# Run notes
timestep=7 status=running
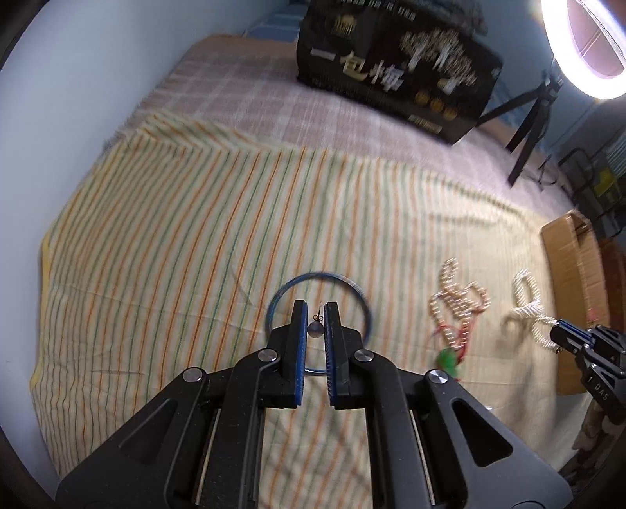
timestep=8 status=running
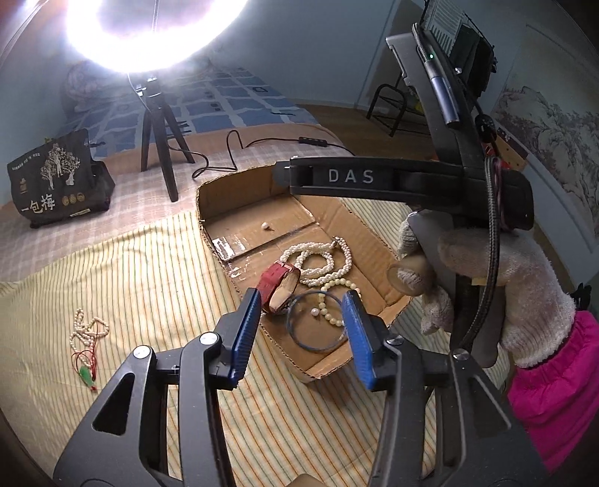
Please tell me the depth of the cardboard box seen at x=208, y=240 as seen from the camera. 23.7 centimeters
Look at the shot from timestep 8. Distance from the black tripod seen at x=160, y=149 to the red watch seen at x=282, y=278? 28.0 centimeters
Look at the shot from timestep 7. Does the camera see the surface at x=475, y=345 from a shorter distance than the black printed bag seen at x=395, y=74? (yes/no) yes
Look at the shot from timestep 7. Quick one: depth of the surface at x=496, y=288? 19.3 centimeters
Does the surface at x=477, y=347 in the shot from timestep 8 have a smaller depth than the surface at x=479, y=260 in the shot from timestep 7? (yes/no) yes
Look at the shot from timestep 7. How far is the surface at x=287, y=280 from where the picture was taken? 16.3 centimeters
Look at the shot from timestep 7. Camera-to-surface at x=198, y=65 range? 25.0 centimeters
